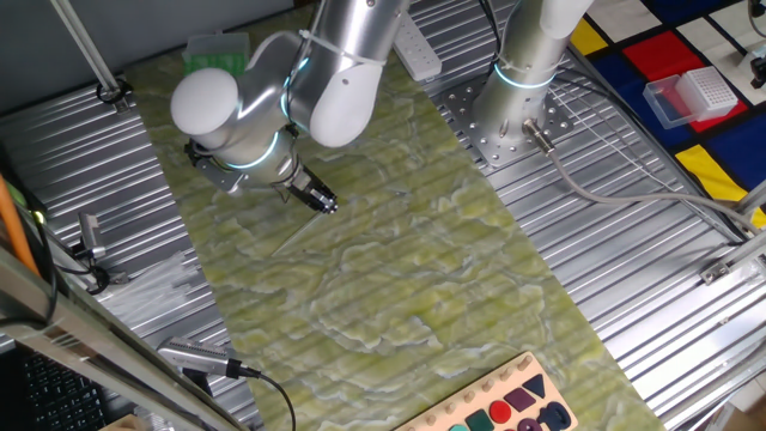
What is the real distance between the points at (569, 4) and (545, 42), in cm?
9.2
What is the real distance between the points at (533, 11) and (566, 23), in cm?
6.2
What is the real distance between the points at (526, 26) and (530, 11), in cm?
3.4
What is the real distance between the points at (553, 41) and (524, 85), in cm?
11.7
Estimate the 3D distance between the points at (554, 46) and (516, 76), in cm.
9.6
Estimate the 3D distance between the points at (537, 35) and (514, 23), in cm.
5.5
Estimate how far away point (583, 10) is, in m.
0.933
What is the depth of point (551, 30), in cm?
94.4
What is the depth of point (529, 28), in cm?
96.1
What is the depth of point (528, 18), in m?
0.951
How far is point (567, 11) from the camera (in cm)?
90.6
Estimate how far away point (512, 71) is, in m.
1.055
